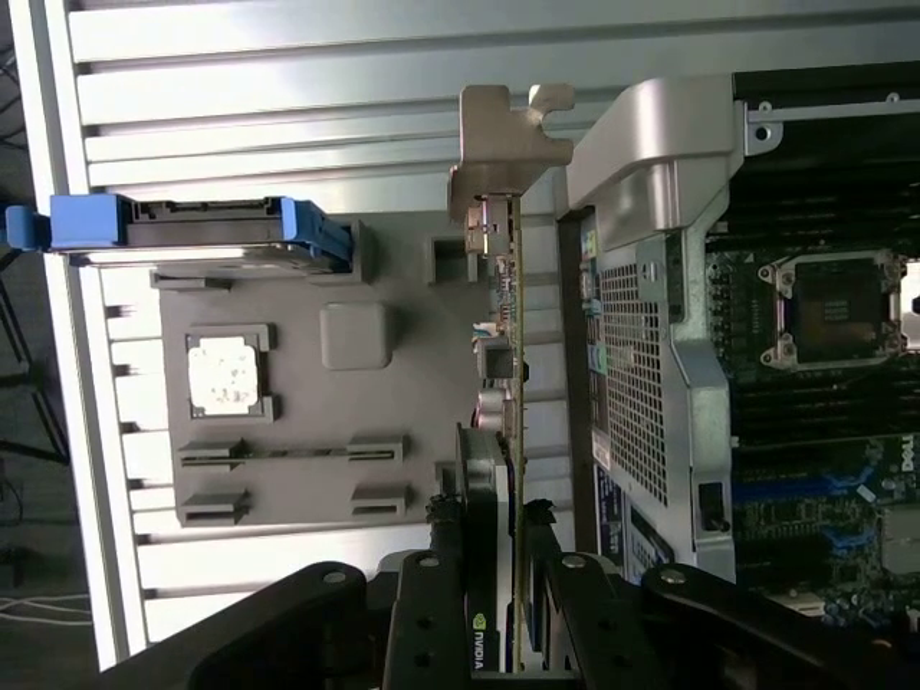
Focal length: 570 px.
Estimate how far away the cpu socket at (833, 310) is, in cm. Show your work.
Real size ≈ 8.2 cm
Opposite edges: (776, 313), (899, 307)
Size in the image = √((899 - 776)² + (313 - 307)²) = 123 px
Depth = focal length × real size / size in the image = 570 × 8.2 / 123 = 38.0 cm
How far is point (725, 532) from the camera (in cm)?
22.6
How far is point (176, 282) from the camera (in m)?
0.336
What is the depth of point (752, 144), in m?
0.216
